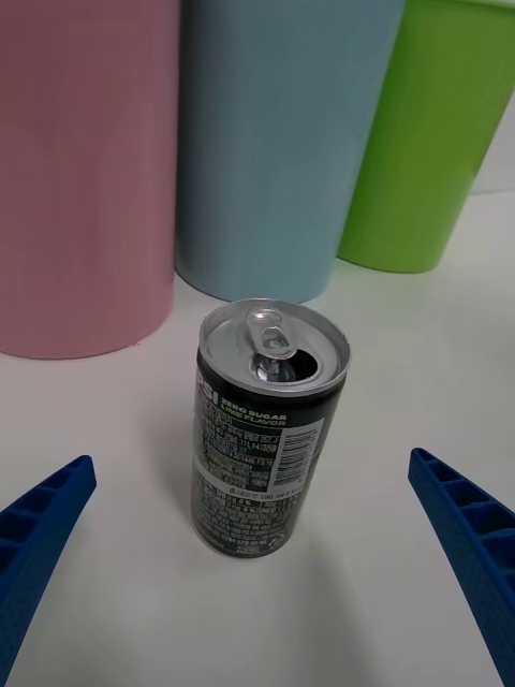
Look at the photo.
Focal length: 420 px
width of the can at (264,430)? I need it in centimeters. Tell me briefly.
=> roughly 4.9 cm
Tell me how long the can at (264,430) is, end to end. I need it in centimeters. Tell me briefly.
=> close to 11.3 cm
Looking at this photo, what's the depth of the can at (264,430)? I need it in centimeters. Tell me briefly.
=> 13.5 cm or so.
